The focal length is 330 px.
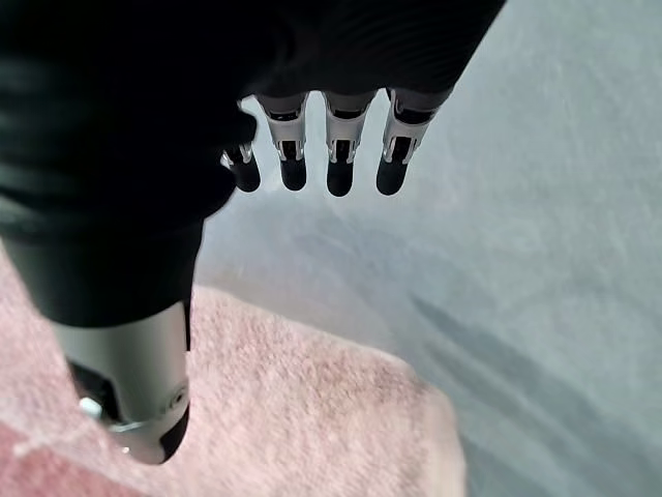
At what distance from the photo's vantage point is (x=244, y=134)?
0.07 metres

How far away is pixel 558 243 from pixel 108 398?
11.28 inches

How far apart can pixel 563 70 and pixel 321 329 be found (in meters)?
0.27

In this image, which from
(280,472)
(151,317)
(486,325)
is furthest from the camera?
(486,325)

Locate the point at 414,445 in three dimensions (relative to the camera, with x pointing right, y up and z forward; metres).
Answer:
(0.065, -0.118, 0.214)

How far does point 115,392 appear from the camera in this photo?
0.07 m

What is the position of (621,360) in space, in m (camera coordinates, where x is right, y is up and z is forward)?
(0.222, -0.070, 0.236)

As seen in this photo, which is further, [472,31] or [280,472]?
[280,472]

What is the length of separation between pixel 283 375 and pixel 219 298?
68 mm

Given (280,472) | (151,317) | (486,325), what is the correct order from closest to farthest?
(151,317) → (280,472) → (486,325)

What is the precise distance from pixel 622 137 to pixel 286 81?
29.9 centimetres

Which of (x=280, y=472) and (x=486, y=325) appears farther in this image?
(x=486, y=325)

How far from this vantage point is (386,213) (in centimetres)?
24.5

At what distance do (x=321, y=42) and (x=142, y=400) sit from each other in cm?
8.5

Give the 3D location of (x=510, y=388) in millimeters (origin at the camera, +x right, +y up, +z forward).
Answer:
(137, -88, 231)

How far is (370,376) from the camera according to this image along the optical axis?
0.716 feet

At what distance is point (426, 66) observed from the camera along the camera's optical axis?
0.08 m

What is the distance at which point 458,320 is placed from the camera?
239mm

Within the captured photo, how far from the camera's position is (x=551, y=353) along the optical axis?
0.770ft

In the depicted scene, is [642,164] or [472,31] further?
[642,164]

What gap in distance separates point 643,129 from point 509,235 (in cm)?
13.4

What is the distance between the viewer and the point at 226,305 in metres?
0.23

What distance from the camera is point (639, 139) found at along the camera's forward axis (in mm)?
247
